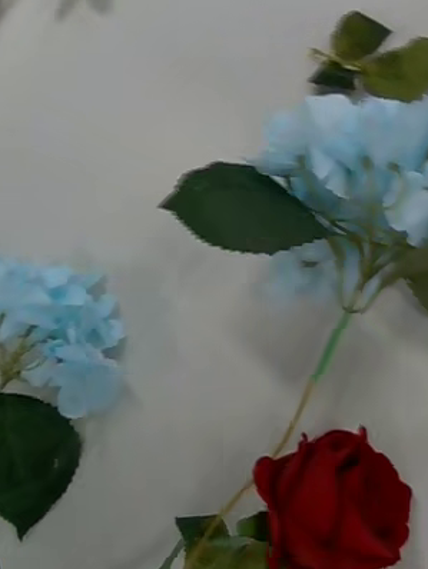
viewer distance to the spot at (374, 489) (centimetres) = 26.5
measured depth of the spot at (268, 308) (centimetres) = 36.7
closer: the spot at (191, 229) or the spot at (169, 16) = spot at (191, 229)
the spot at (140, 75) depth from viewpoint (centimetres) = 49.8
